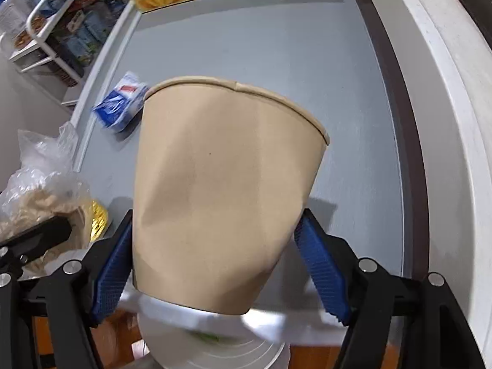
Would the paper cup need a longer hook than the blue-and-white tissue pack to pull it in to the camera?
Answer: no
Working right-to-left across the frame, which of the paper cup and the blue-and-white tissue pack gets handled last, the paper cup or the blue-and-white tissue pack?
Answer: the blue-and-white tissue pack
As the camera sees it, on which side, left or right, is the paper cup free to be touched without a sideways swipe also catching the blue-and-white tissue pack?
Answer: right
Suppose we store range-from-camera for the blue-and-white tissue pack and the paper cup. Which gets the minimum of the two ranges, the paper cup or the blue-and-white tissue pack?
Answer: the paper cup
